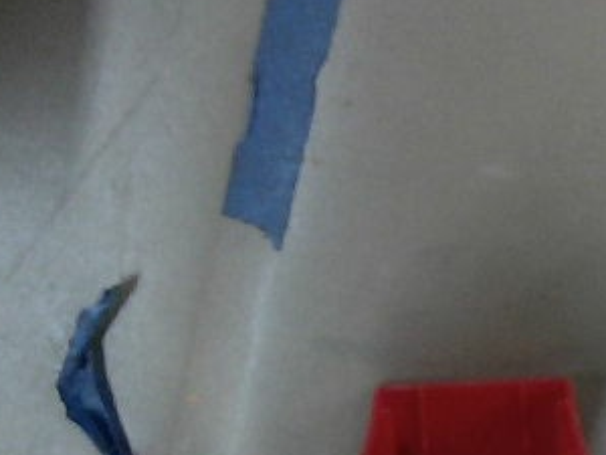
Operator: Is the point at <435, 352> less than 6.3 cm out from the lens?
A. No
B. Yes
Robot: A. No
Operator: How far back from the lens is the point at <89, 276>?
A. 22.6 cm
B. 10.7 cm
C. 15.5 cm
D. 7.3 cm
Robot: C. 15.5 cm
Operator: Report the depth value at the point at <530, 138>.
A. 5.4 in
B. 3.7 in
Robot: A. 5.4 in
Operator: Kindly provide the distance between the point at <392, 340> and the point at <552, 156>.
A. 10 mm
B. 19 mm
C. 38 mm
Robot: C. 38 mm
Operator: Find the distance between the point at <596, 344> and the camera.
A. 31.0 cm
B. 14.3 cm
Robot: B. 14.3 cm
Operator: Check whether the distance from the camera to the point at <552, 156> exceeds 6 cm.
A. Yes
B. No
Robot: A. Yes
